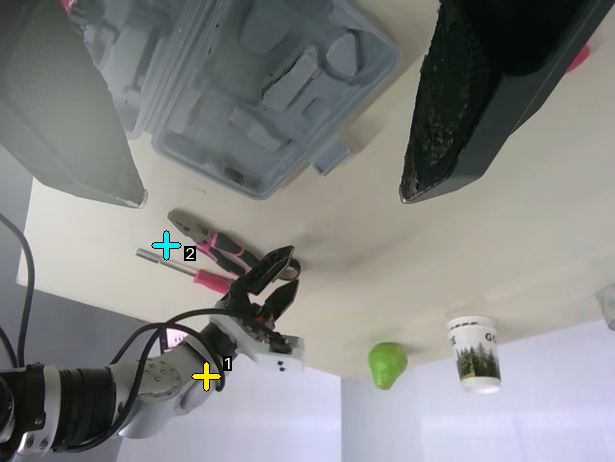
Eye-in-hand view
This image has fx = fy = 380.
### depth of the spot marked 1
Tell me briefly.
Depth: 14.7 in.

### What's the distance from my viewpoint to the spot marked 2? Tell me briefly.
Roughly 19.8 in.

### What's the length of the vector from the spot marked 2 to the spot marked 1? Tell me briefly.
Around 7.8 in, point to point.

